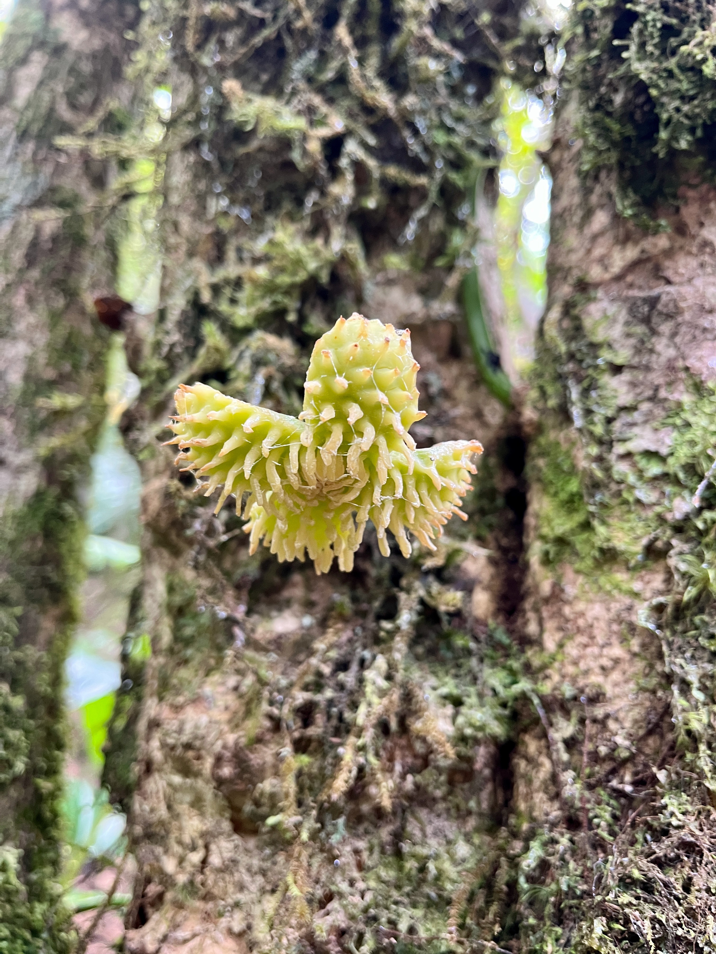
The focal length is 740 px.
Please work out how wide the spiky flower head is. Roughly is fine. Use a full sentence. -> The true width of the spiky flower head is 5 cm.
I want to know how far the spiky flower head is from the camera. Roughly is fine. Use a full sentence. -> The depth of the spiky flower head is 12 cm.
